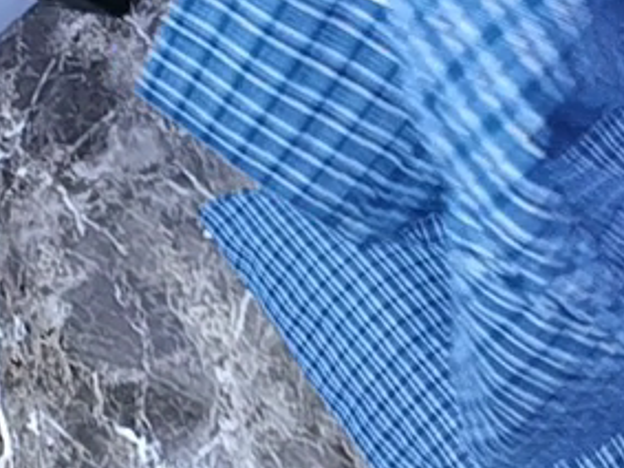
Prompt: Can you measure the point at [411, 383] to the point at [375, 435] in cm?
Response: That's roughly 2.8 cm.

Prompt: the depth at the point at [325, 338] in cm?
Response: Somewhere near 31.0 cm.

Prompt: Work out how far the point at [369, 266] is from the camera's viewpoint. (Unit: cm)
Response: Somewhere near 30.7 cm.

